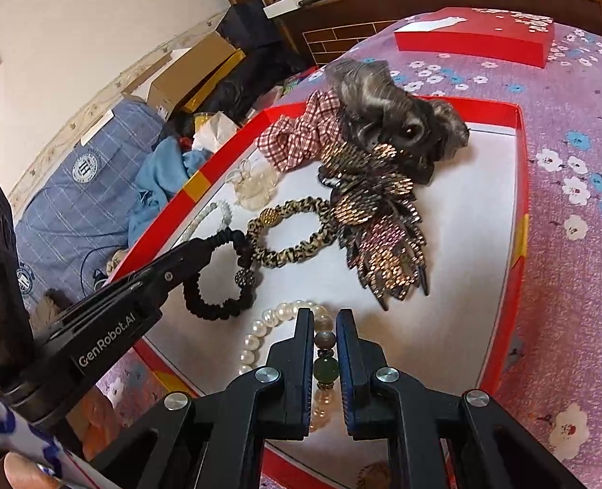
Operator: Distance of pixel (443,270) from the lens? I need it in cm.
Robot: 14.0 cm
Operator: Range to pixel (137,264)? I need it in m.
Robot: 0.234 m
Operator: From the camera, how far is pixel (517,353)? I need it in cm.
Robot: 10.2 cm
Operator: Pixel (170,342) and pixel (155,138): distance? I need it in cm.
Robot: 114.2 cm
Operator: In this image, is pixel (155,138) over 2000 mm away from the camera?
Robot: No
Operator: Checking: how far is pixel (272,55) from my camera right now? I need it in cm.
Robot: 104.4 cm
